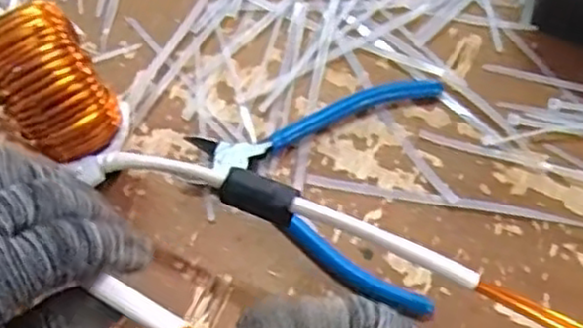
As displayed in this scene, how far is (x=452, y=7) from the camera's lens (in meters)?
0.438

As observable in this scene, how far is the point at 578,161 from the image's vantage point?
397 millimetres

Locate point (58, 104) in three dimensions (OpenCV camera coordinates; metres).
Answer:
(-0.106, -0.027, 0.321)

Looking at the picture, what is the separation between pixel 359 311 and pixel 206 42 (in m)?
0.248

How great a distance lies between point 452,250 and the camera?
378mm

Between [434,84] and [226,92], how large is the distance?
12.2 cm

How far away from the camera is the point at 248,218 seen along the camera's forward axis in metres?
0.383

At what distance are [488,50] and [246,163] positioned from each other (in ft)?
0.534

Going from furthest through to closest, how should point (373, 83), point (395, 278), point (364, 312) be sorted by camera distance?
point (373, 83) > point (395, 278) > point (364, 312)

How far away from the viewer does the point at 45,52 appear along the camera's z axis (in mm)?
319

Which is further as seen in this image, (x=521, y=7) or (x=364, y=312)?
(x=521, y=7)

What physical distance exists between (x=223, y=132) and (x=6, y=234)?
6.92 inches

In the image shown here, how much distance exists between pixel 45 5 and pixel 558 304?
29.6 cm

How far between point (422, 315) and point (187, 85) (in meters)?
0.185

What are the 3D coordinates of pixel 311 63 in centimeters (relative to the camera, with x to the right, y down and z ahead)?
(1.2, -5.9, 42.1)

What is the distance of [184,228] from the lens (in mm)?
380

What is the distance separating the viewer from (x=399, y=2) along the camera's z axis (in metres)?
0.438

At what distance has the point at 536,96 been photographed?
0.413 m

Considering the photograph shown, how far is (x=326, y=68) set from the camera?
0.420m

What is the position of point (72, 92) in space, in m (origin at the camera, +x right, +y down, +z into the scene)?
(-0.100, -0.033, 0.322)

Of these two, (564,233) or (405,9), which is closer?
(564,233)

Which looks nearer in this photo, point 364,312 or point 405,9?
point 364,312

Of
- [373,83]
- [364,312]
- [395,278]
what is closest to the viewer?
[364,312]
